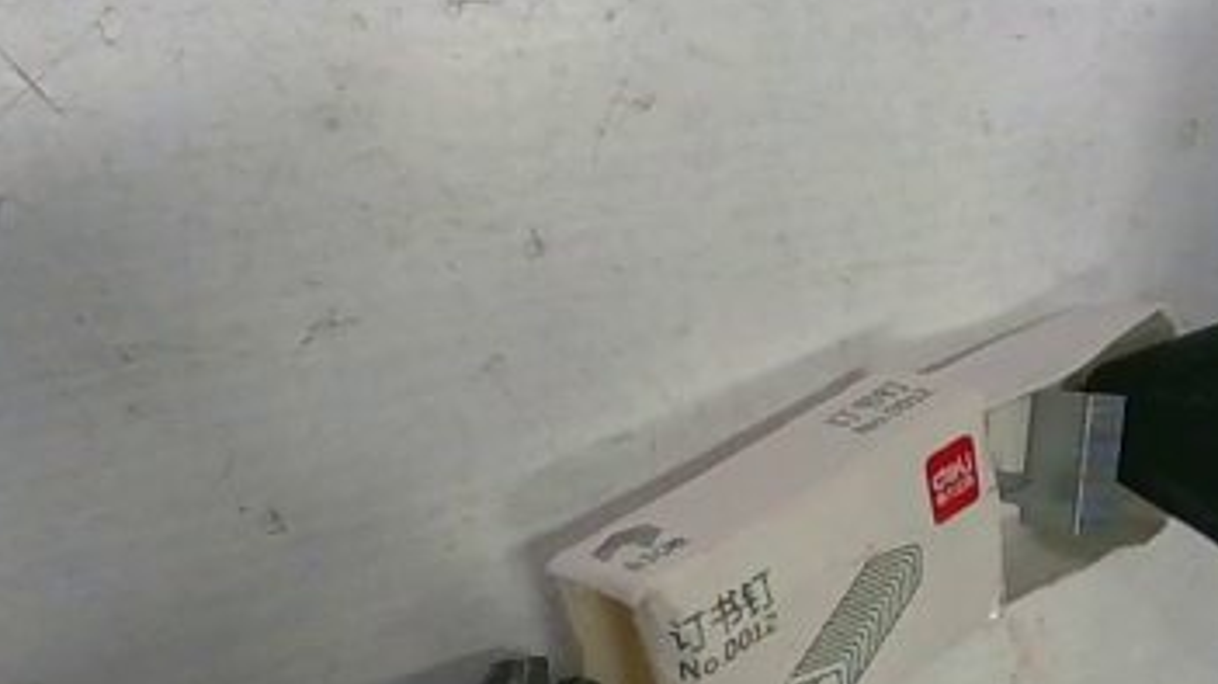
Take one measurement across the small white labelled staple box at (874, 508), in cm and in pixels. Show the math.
Actual size ≈ 3.2 cm
Endpoints: (816, 407), (953, 644)
Size in the image = √((953 − 816)² + (644 − 407)²) = 274 px
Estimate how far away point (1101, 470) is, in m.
0.176
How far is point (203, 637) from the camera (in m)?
0.133
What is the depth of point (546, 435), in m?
0.148
